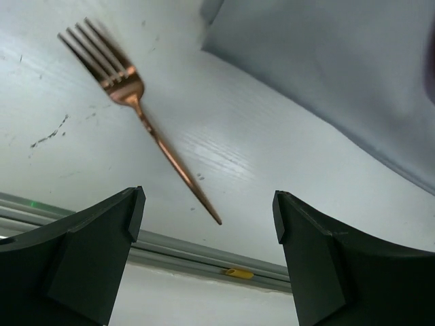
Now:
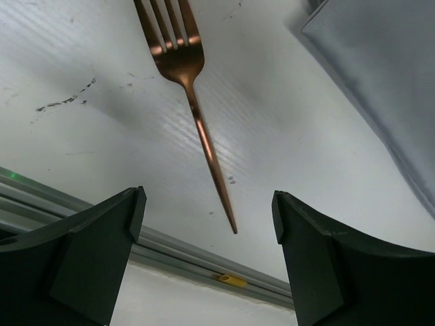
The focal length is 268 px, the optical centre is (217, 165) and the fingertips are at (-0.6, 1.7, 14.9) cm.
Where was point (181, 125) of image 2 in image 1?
[141, 138]
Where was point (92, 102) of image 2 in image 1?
[69, 133]
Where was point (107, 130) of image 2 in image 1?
[86, 153]
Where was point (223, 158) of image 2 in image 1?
[185, 159]
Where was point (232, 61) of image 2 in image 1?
[166, 80]
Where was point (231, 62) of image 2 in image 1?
[165, 81]
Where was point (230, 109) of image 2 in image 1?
[177, 117]
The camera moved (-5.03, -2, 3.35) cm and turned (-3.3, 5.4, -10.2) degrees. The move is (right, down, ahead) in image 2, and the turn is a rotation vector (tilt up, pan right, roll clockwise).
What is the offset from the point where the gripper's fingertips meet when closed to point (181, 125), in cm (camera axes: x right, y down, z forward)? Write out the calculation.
Same point in image 1: (141, 138)
Lens distortion: small
With the camera's turn undone = (141, 138) rotated by (3.3, -5.4, 10.2) degrees = (120, 105)
Shift in x = 120 - 181 = -61 px
Pixels from centre = 120 - 217 = -97 px
Depth = (focal length × move right - pixels from centre × move ahead) / shift = (268 × (-5.03) - (-97) × 3.35) / (-61) = (-1348.04 - (-324.95)) / (-61) = -1023.09 / (-61) = 16.8 cm
Right of the camera = (x - centre x) × depth / focal length = (181 - 217) × 16.8 / 268 = -2.3 cm
Down from the camera = (y - centre y) × depth / focal length = (125 - 165) × 16.8 / 268 = -2.5 cm
Offset = (right, down, depth) - fingertips = (-2.3, -2.5, 16.8) - (-0.6, 1.7, 14.9) = (-1.7, -4.2, 1.9) cm
Is that point where the fingertips would close? no
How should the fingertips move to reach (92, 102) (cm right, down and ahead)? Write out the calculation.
Same point in image 1: (69, 133)
Lens distortion: small
With the camera's turn undone = (69, 133) rotated by (3.3, -5.4, 10.2) degrees = (42, 85)
Shift in x = 42 - 92 = -50 px
Pixels from centre = 42 - 217 = -175 px
Depth = (focal length × move right - pixels from centre × move ahead) / shift = (268 × (-5.03) - (-175) × 3.35) / (-50) = (-1348.04 - (-586.25)) / (-50) = -761.79 / (-50) = 15.2 cm
Right of the camera = (x - centre x) × depth / focal length = (92 - 217) × 15.2 / 268 = -7.1 cm
Down from the camera = (y - centre y) × depth / focal length = (102 - 165) × 15.2 / 268 = -3.6 cm
Offset = (right, down, depth) - fingertips = (-7.1, -3.6, 15.2) - (-0.6, 1.7, 14.9) = (-6.5, -5.3, 0.3) cm
Is that point where the fingertips would close? no
